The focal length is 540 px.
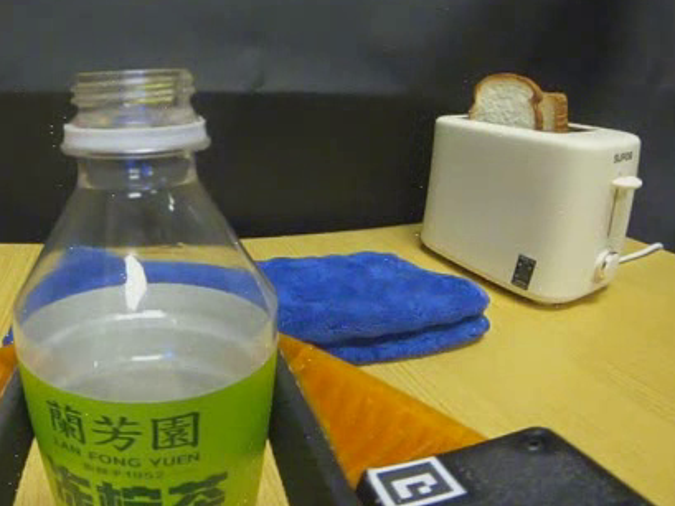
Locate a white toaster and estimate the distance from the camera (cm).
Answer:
(530, 203), 42.7 cm

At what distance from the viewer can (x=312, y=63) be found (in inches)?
19.51

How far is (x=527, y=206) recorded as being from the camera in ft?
1.416

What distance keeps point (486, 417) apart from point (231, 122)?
0.373 metres

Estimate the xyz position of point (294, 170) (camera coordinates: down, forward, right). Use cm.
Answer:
(-9.6, 54.0, -4.4)

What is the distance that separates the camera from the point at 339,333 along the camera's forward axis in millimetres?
343

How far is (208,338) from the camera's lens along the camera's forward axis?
10.2 cm

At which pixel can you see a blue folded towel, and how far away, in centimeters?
[368,302], 36.2 centimeters

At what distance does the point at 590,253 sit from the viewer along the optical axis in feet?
1.364

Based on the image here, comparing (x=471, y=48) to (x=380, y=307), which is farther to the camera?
(x=471, y=48)

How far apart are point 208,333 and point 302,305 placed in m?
0.244

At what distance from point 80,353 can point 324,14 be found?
49.1 centimetres

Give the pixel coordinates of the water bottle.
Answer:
[146, 388]

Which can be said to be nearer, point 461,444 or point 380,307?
point 461,444

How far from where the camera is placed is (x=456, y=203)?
0.514 meters

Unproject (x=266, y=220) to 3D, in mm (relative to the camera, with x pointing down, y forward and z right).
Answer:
(-40, 556, -75)

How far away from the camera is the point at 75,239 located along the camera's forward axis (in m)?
0.098

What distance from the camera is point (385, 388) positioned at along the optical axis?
0.128 m

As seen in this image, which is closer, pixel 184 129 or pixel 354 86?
pixel 184 129

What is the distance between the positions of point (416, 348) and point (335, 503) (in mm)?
279
